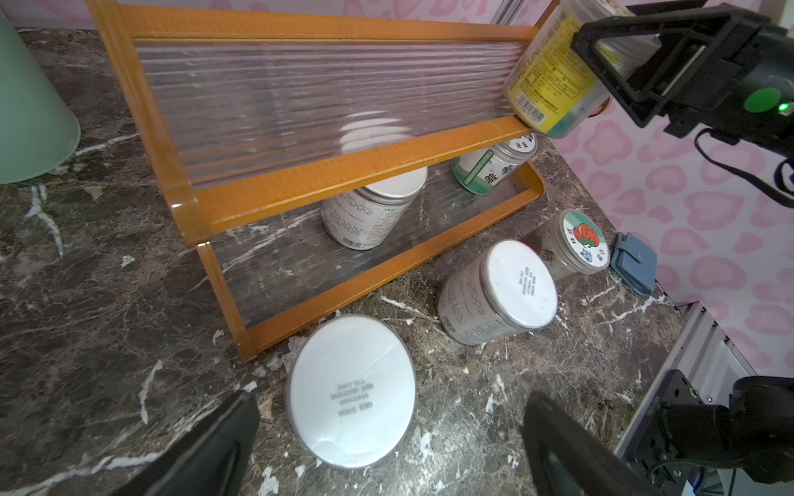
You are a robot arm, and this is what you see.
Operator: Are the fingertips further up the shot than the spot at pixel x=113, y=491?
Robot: Yep
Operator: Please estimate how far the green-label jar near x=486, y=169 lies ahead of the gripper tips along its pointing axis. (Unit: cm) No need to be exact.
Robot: About 33 cm
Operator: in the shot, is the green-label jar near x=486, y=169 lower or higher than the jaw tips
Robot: Higher
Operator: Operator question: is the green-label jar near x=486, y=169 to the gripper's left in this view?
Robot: Nope
